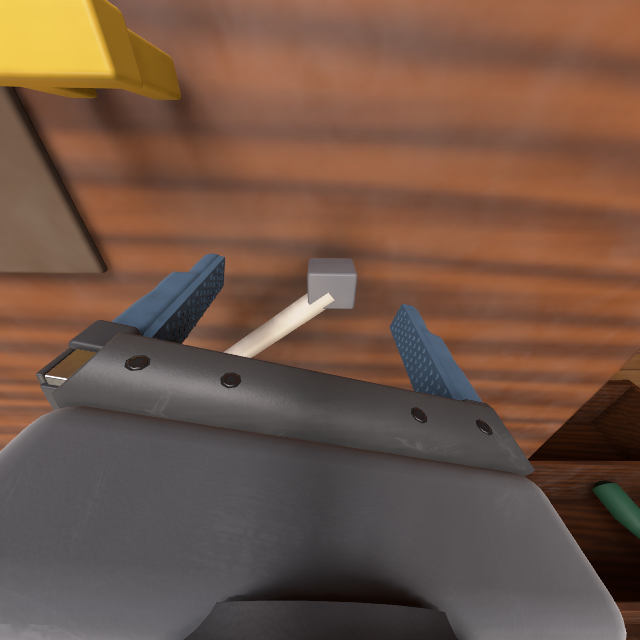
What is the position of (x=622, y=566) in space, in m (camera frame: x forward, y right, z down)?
(1.035, 1.302, 1.061)

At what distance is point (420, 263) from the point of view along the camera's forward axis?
0.571ft

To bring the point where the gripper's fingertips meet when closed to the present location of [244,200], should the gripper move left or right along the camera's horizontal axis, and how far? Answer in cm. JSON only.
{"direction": "left", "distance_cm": 4.4}

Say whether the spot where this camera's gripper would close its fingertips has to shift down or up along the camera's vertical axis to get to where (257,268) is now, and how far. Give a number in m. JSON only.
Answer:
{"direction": "up", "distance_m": 0.022}

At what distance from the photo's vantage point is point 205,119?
0.13m

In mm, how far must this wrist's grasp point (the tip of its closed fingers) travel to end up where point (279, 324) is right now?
32

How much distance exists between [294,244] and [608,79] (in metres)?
0.18

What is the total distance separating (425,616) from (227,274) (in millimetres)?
183

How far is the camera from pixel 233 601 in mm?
30

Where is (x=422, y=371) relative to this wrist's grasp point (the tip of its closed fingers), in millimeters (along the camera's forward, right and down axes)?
(-34, 54, 41)

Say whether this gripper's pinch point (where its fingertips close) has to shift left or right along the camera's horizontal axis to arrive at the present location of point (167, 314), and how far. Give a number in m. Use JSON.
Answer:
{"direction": "left", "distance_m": 0.053}

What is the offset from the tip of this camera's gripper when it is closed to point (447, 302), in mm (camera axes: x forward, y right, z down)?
(41, 106, 2)

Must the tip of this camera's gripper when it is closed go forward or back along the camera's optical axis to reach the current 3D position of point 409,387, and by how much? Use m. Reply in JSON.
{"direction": "forward", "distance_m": 0.100}

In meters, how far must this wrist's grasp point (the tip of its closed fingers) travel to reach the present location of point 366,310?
0.06

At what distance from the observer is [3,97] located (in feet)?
0.38

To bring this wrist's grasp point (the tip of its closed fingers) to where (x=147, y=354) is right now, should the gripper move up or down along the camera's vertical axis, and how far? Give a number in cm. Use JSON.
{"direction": "down", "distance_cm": 2.4}

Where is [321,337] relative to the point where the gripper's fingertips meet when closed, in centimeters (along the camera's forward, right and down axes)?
(6.1, 0.5, 3.1)

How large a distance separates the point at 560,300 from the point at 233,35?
272 millimetres

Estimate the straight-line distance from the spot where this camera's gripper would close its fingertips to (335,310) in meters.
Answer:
0.05

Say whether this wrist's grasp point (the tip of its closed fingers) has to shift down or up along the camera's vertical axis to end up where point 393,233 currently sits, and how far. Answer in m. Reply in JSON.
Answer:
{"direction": "up", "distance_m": 0.042}
